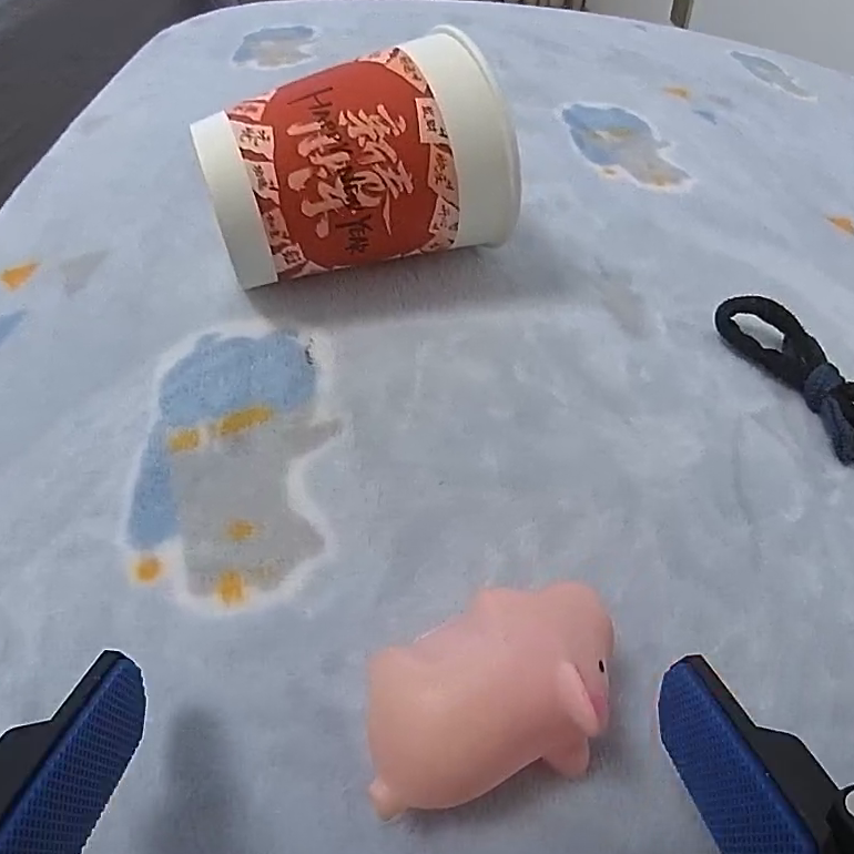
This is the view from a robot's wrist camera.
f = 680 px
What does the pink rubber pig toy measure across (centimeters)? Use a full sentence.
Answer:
From the image, the width of the pink rubber pig toy is estimated at 4.0 centimeters.
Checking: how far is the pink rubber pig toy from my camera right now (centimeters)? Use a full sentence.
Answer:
The camera sees the pink rubber pig toy at a depth of 9.9 centimeters.
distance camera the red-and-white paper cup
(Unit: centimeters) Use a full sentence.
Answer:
The z-distance from the camera to the red-and-white paper cup is 16.2 centimeters.
